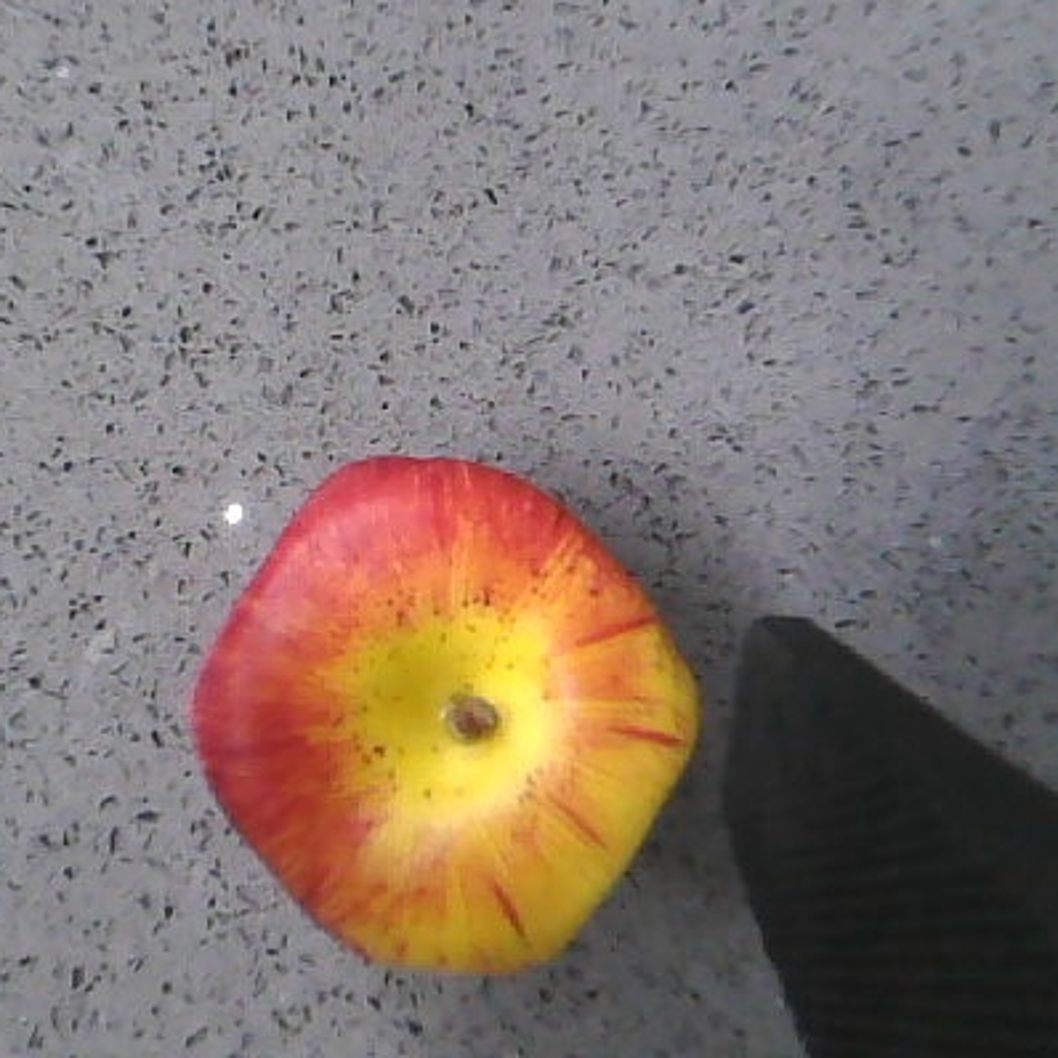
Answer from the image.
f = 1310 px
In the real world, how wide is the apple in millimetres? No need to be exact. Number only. 62
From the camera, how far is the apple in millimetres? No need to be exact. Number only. 182
